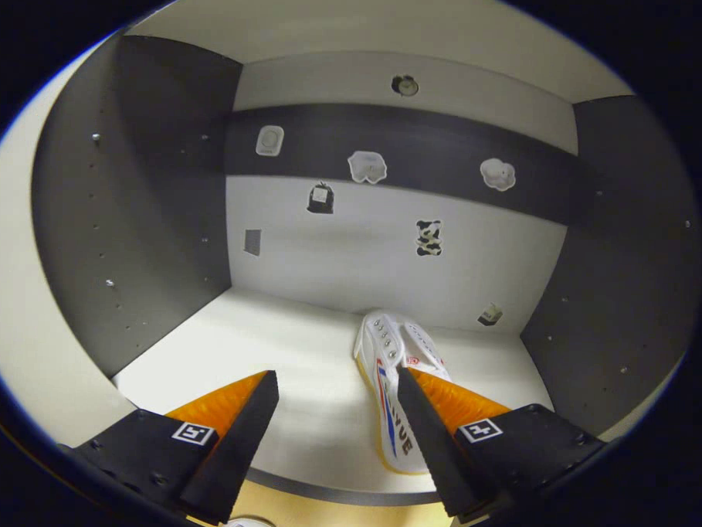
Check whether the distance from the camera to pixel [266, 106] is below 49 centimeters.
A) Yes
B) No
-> A)
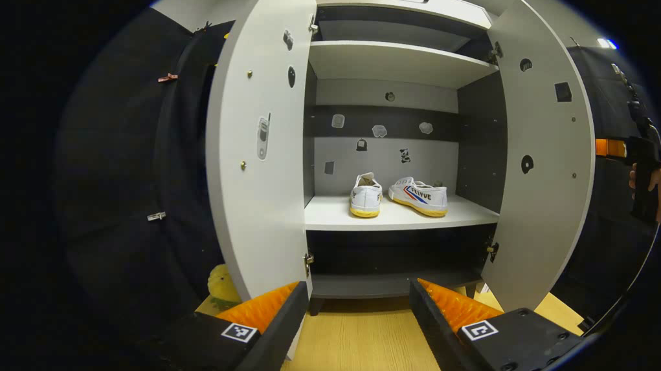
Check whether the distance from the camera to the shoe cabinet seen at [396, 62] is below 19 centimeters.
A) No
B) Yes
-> A)
